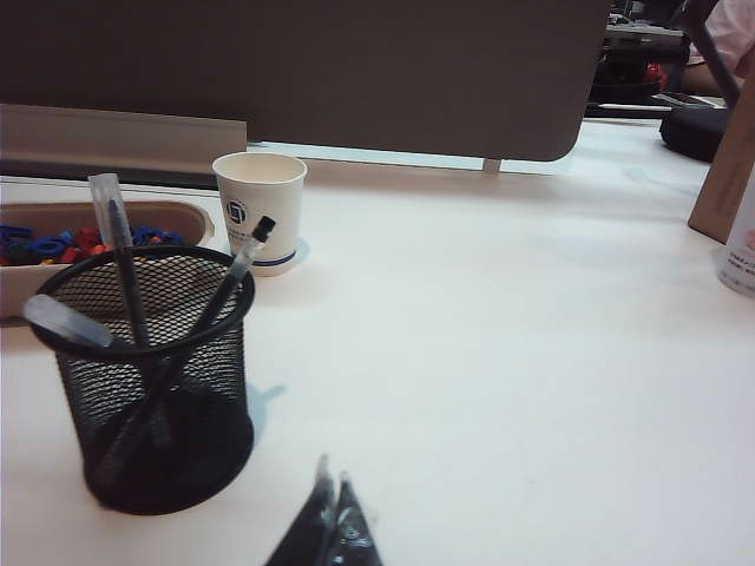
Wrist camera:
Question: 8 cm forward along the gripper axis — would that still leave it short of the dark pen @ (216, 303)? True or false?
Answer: true

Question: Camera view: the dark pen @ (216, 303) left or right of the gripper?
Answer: left

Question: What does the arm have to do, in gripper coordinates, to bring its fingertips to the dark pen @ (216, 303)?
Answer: left by 7.1 cm, down by 5.5 cm, forward by 14.0 cm

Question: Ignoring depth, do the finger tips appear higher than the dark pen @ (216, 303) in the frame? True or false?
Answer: false

